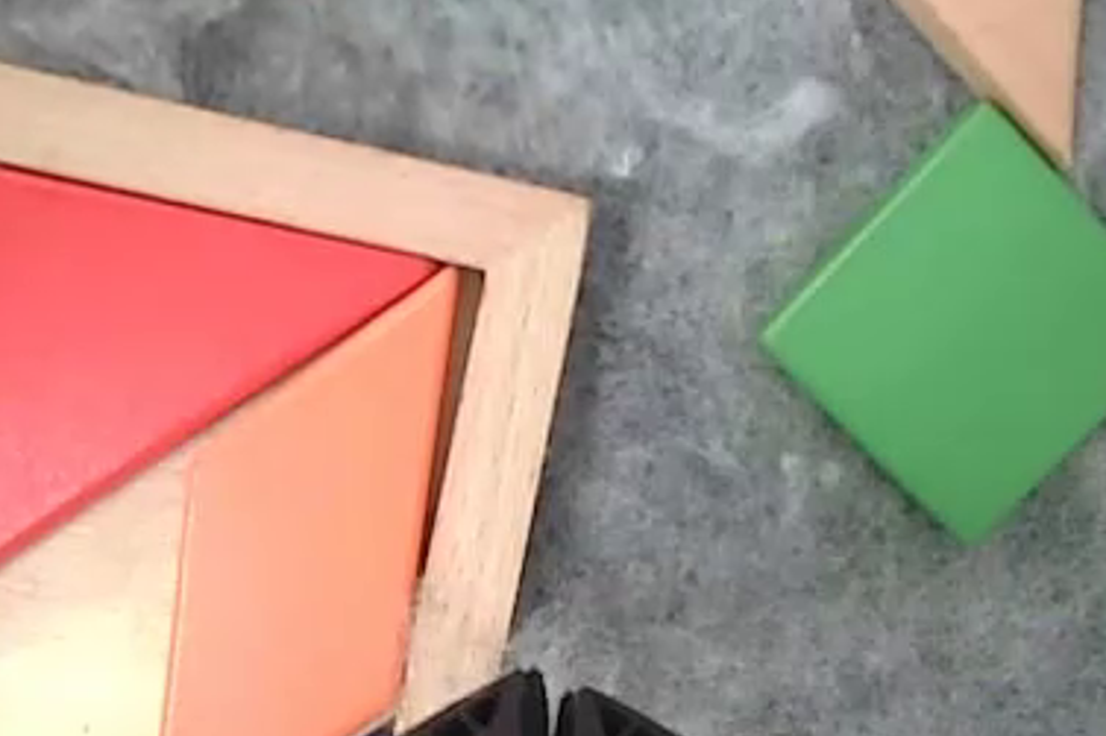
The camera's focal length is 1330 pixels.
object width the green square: 0.04 m
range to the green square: 0.15 m
